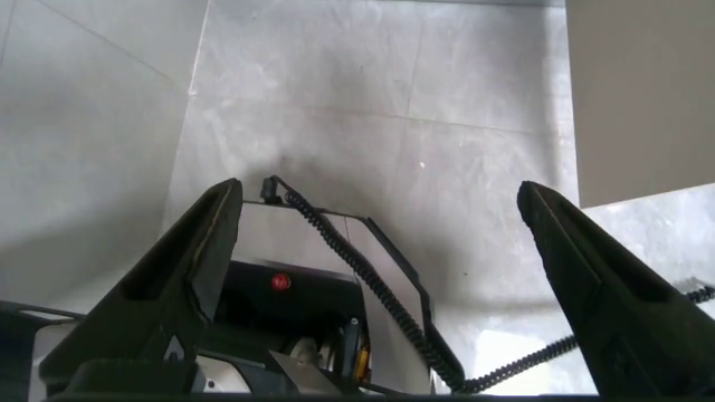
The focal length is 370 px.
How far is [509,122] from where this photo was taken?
2.484 feet

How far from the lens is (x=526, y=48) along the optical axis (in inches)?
30.26

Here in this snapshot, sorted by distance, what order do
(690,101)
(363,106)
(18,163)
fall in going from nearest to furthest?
(690,101) → (18,163) → (363,106)

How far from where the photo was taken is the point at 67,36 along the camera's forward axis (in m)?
0.632

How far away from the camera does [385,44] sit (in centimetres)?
83.2

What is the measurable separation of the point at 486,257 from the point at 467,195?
0.130 m

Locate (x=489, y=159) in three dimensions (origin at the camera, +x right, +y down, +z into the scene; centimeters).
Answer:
(27.7, -8.6, 75.6)

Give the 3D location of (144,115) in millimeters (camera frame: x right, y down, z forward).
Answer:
(-471, -191, 816)

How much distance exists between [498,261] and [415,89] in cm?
40.5

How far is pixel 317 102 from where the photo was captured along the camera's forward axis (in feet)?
2.800

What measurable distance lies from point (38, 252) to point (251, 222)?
0.418 meters

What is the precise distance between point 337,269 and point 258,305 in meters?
0.144

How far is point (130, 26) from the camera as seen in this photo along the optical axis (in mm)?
738

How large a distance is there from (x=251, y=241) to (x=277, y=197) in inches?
3.32

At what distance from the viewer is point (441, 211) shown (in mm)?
765

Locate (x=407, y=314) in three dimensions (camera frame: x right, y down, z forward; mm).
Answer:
(73, 161, 519)

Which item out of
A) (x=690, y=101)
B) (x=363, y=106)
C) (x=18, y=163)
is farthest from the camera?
(x=363, y=106)

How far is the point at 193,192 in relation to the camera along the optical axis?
903 millimetres

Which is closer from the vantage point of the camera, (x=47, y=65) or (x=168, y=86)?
(x=47, y=65)

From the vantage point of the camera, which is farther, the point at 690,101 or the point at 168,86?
the point at 168,86

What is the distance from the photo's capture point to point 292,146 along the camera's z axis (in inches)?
33.62

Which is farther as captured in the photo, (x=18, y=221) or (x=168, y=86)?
(x=168, y=86)

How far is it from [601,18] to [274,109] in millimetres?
653
